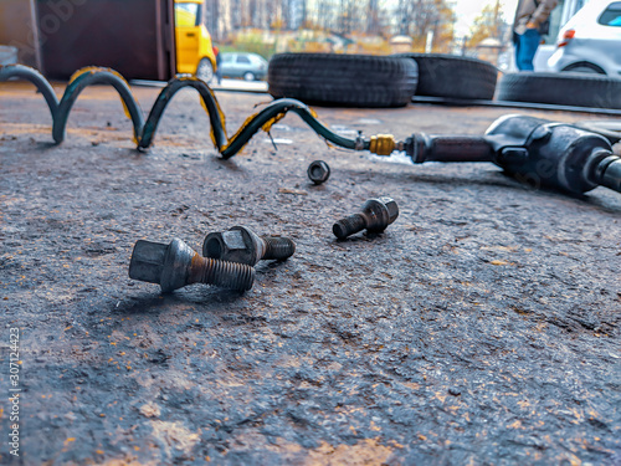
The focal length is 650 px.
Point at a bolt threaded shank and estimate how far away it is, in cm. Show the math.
Pixel: (221, 274)
Edges: (190, 269), (253, 278)
Apparent size = sqrt((253 - 190)^2 + (278 - 269)^2) = 64 px
Physical size: about 2.8 cm
Depth = focal length * physical size / apparent size = 650 * 2.8 / 64 = 28.4 cm
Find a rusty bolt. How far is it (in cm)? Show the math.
Pixel: (185, 267)
Edges: (132, 259), (253, 278)
Apparent size = sqrt((253 - 132)^2 + (278 - 259)^2) = 122 px
Physical size: about 5.3 cm
Depth = focal length * physical size / apparent size = 650 * 5.3 / 122 = 28.2 cm
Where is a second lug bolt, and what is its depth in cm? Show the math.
Pixel: (368, 218)
Edges: (334, 233), (398, 206)
Apparent size = sqrt((398 - 334)^2 + (233 - 206)^2) = 69 px
Physical size: about 3.9 cm
Depth = focal length * physical size / apparent size = 650 * 3.9 / 69 = 36.7 cm
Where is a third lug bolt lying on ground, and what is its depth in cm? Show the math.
Pixel: (246, 246)
Edges: (203, 244), (294, 249)
Apparent size = sqrt((294 - 203)^2 + (249 - 244)^2) = 91 px
Physical size: about 4.4 cm
Depth = focal length * physical size / apparent size = 650 * 4.4 / 91 = 31.4 cm
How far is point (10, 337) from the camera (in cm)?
25.2
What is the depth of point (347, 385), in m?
0.243
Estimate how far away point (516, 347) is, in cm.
26.7
